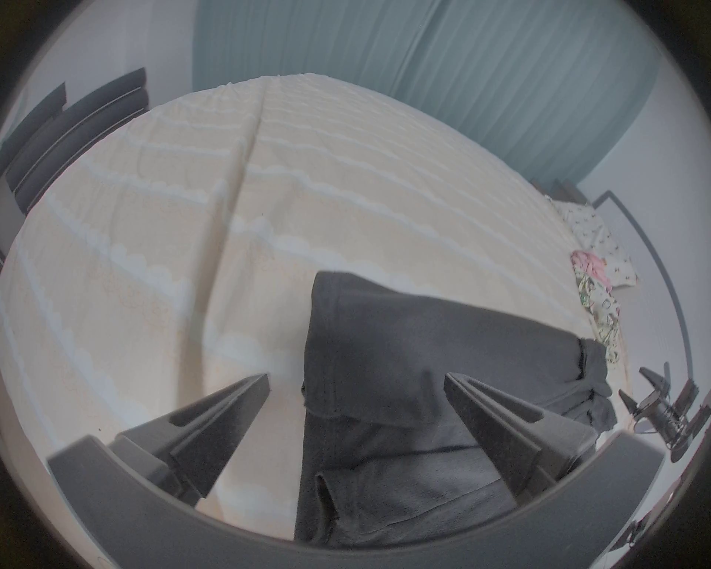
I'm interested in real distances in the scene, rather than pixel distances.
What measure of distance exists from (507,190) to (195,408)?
0.738m

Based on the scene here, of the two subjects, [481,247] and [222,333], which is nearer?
[222,333]

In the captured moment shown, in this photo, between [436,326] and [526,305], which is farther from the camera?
[526,305]

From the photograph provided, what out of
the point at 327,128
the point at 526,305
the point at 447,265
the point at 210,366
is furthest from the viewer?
the point at 327,128

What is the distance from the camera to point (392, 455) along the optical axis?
8.3cm

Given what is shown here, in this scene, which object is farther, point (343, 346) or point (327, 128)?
point (327, 128)

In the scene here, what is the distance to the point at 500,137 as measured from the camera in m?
0.915

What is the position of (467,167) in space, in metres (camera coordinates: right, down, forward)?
(0.279, -0.288, 0.385)

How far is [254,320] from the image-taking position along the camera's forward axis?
0.102m

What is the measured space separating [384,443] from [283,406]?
5.9cm

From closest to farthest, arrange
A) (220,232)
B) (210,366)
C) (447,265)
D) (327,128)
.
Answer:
(210,366) < (220,232) < (447,265) < (327,128)

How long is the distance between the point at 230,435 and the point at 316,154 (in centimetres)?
26.4

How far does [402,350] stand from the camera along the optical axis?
109 mm

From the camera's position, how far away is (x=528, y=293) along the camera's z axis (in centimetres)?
21.1

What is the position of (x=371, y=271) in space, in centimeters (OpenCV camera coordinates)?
(1.3, -1.0, 14.4)

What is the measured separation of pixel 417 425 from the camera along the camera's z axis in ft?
0.308

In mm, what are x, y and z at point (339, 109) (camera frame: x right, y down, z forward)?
(-33, -398, 341)

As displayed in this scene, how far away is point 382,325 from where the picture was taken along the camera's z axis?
0.369ft

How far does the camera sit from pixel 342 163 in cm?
20.9

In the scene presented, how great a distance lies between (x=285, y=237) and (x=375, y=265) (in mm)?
71

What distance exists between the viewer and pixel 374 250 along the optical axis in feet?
0.507

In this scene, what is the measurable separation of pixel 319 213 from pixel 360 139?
0.685 ft

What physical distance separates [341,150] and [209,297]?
23.8cm
